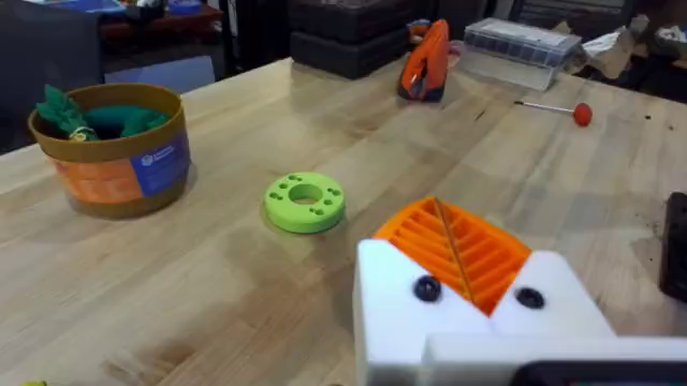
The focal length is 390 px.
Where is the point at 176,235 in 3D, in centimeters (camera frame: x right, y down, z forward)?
(-16.7, 3.9, 39.8)

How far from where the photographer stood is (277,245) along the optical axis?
39.5 cm

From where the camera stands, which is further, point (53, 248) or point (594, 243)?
point (594, 243)

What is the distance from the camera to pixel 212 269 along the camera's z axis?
1.201 feet

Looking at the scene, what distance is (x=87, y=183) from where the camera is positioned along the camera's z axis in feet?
1.226

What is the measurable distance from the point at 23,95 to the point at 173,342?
1.183 meters

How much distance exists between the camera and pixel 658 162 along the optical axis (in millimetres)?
571

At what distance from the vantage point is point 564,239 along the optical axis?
427 mm

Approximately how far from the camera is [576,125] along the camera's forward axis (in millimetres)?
653

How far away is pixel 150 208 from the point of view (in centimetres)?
41.6

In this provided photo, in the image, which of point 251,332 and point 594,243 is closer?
point 251,332

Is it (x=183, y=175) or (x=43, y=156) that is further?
(x=43, y=156)

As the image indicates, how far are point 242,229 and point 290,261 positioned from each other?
69 mm

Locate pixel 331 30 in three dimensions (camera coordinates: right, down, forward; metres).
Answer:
(-0.018, -0.310, 0.728)

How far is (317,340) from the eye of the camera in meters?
0.314

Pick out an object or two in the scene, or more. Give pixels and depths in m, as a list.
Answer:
- bucket [113,150]: 0.354 m

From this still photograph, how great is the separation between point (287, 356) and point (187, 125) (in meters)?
0.403

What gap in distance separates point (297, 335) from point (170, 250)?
15.8cm
